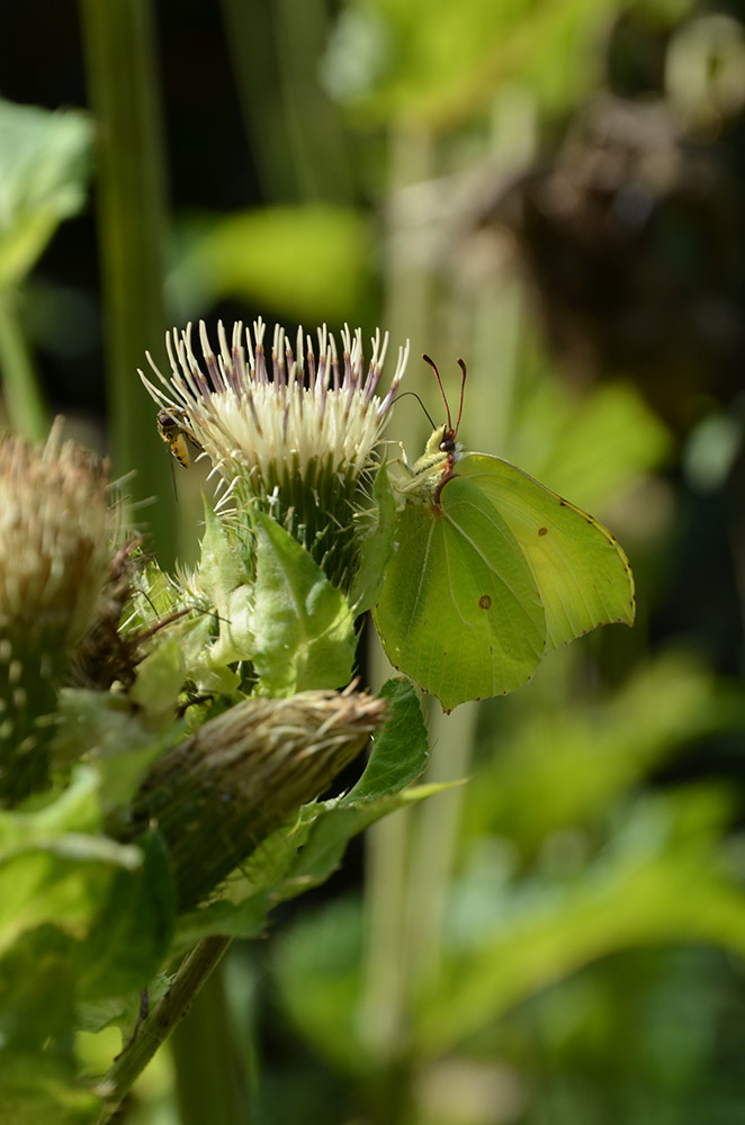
more distant: the pale thistle floret at (279, 399) or the thistle bud at (248, 779) ... The pale thistle floret
the spot at pixel (32, 836)-the spot at pixel (528, 642) closer to camera ... The spot at pixel (32, 836)
the green leaf at (290, 863) distance to camera ... 201 mm
Distance (the thistle bud at (248, 779), the pale thistle floret at (279, 399)) ... 50 mm
Euclidean distance the green leaf at (290, 863) to the spot at pixel (32, 836) ... 33 mm
the spot at pixel (132, 961) / the spot at pixel (310, 494) distance ... 66 mm
